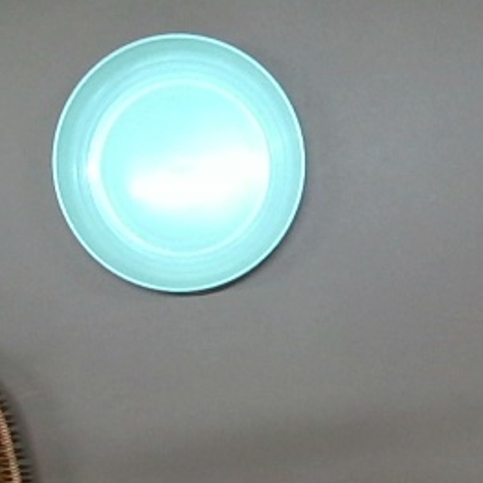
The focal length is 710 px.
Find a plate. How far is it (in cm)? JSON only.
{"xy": [179, 138], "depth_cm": 57.1}
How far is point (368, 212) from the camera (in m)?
0.577
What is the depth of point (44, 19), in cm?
57.2
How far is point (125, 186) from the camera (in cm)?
57.4
